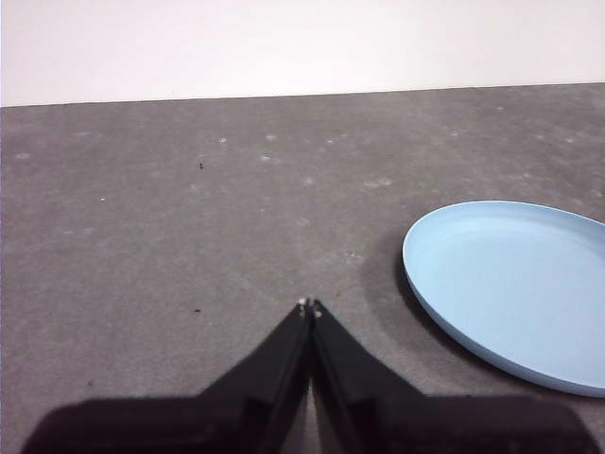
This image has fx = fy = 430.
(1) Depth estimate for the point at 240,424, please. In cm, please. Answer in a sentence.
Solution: In this image, the depth of the point at 240,424 is roughly 5.3 centimetres.
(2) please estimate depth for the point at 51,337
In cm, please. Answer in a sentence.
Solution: The point at 51,337 lies at roughly 27.0 centimetres from the camera.
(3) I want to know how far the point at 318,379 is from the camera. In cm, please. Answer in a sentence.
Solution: The distance from the camera to the point at 318,379 comes out to 10.6 centimetres.
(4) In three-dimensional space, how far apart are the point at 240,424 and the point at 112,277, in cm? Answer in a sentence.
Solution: Going straight from the point at 240,424 to the point at 112,277 covers 30.1 centimetres.
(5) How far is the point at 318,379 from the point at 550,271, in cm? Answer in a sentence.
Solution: The point at 318,379 and the point at 550,271 sit about 29.5 centimetres from each other.
